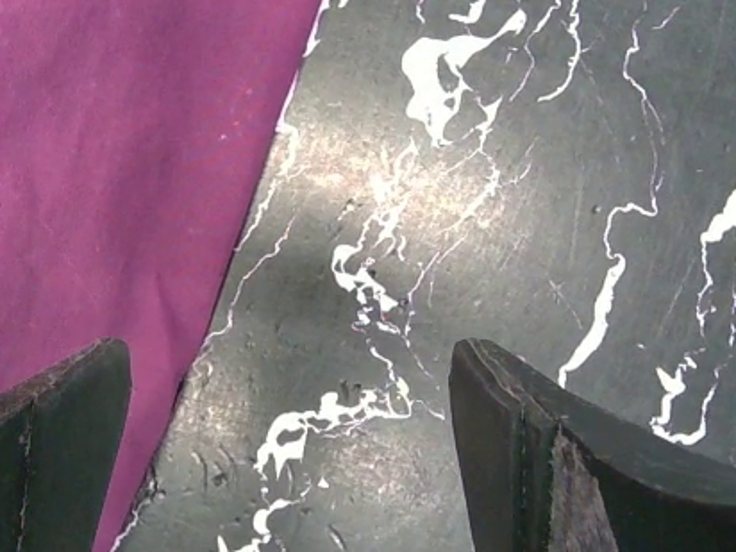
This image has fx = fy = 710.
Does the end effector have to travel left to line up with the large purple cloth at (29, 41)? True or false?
True
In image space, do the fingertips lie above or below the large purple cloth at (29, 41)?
Below
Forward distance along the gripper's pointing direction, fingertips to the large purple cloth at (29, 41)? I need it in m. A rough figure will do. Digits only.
0.09
